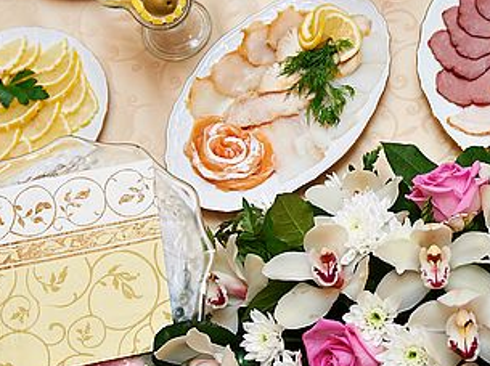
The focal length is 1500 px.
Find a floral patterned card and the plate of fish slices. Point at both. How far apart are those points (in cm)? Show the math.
Floral patterned card: at (63, 272), depth ≈ 119.1 cm
Plate of fish slices: at (278, 98), depth ≈ 137.3 cm
Offset across the image ≈ 20.2 cm
Depth offset = 137.3 - 119.1 = 18.2 cm
Distance = √(offset across the image² + depth offset²) = √(20.2² + 18.2²) = 27.2 cm
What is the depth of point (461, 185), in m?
1.156
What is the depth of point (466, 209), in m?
1.161
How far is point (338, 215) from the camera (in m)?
1.155
